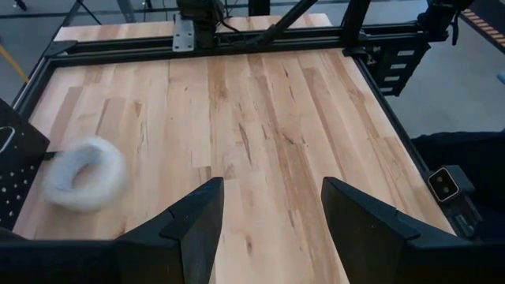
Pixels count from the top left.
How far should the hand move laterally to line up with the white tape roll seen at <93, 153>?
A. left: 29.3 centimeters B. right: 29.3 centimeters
A

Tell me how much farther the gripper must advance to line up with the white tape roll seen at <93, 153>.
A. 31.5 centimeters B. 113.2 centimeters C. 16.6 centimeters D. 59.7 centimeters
A

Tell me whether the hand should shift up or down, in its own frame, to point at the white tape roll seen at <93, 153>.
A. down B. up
A

